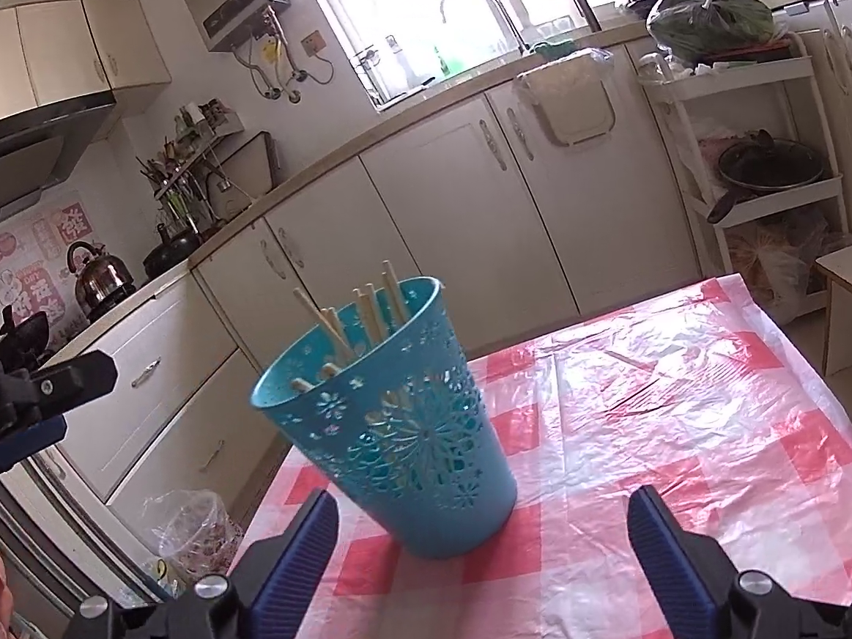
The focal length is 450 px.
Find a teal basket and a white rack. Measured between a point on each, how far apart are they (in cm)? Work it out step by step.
Teal basket: pixel (400, 429), depth ≈ 21.6 cm
White rack: pixel (806, 124), depth ≈ 72.6 cm
Difference across the image ≈ 101.7 cm
Depth difference = 72.6 − 21.6 = 51.0 cm
Total distance = √(difference across the image² + depth difference²) = √(101.7² + 51.0²) = 113.8 cm
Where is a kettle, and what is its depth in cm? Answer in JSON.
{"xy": [102, 272], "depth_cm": 111.3}
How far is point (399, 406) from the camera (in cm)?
21.2
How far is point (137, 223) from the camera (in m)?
1.516
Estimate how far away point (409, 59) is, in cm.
137.2
